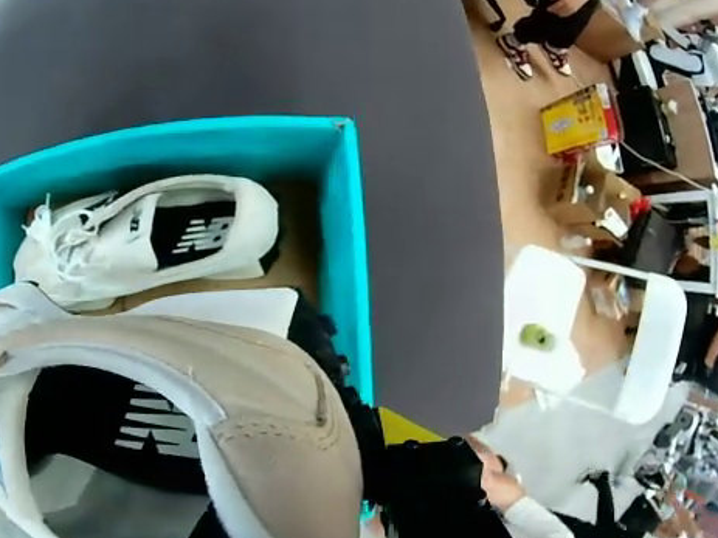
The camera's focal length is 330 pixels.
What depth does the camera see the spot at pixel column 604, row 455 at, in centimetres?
167.1 centimetres

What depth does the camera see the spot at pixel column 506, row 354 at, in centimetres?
81.2 centimetres

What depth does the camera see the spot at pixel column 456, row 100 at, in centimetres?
37.7 centimetres

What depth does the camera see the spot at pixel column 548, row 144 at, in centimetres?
137.4 centimetres

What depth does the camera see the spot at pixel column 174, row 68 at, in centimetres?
28.2 centimetres

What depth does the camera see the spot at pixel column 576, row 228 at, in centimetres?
135.0 centimetres

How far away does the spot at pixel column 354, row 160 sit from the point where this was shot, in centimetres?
19.8 centimetres

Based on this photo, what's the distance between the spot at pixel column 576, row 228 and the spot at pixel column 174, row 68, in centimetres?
166.2 centimetres

